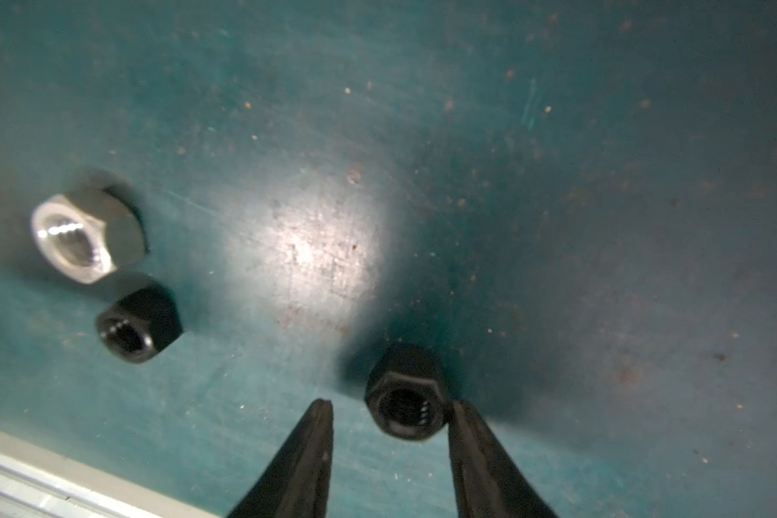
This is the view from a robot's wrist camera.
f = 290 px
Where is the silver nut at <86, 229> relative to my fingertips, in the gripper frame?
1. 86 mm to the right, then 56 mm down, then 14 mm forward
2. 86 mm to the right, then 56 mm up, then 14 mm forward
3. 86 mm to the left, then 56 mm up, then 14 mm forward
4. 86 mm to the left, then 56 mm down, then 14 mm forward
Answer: 3. 86 mm to the left, then 56 mm up, then 14 mm forward
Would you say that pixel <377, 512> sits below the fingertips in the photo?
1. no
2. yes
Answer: 2. yes
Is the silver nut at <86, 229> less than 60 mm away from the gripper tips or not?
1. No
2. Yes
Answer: 1. No
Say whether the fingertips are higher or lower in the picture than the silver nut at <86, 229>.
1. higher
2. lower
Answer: 2. lower
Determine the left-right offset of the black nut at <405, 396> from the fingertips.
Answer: 6 mm to the right
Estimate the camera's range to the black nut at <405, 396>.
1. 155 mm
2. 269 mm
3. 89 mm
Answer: 3. 89 mm
